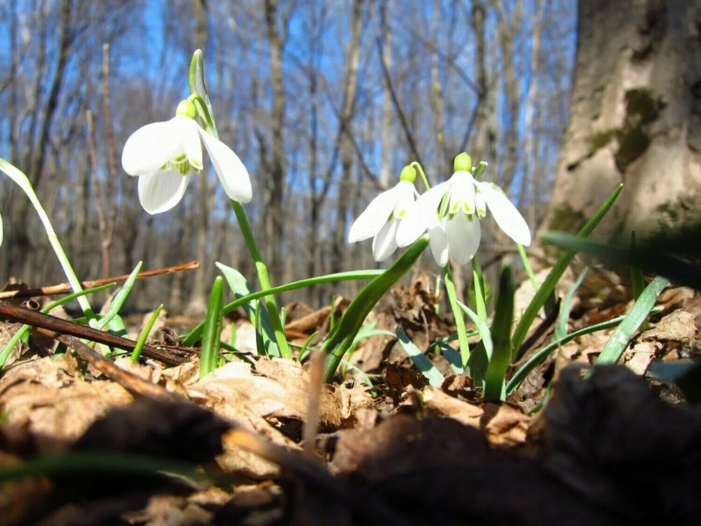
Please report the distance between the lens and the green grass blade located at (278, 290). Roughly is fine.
Around 9 inches.

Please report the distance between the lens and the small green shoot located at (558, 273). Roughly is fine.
Around 8 inches.

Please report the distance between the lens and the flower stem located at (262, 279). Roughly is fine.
Around 10 inches.

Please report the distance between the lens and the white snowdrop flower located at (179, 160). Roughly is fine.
Around 9 inches.

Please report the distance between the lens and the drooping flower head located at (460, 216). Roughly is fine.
Around 9 inches.

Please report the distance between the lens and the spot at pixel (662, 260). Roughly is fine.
Around 6 inches.

